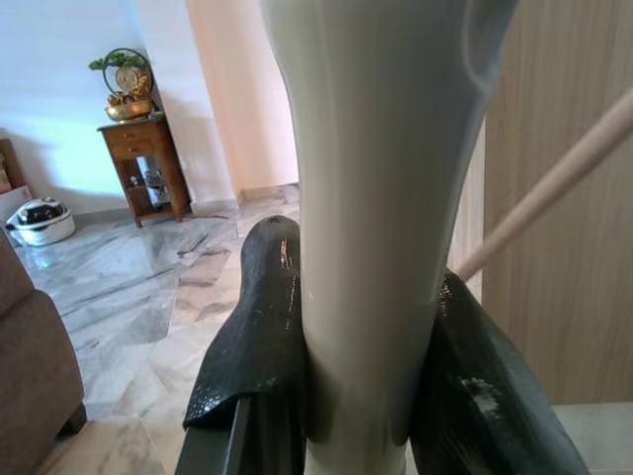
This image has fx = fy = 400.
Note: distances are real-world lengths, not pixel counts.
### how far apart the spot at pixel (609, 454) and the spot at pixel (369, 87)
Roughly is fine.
about 110 centimetres

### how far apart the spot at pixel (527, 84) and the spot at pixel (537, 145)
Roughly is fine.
about 11 centimetres

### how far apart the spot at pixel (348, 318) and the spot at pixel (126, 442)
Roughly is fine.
about 129 centimetres

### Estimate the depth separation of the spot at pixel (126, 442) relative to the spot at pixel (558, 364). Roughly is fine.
about 16 centimetres

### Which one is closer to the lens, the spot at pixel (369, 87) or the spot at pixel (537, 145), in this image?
the spot at pixel (369, 87)

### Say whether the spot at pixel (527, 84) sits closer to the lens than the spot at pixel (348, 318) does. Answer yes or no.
no

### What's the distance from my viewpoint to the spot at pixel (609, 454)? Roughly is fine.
about 84 centimetres

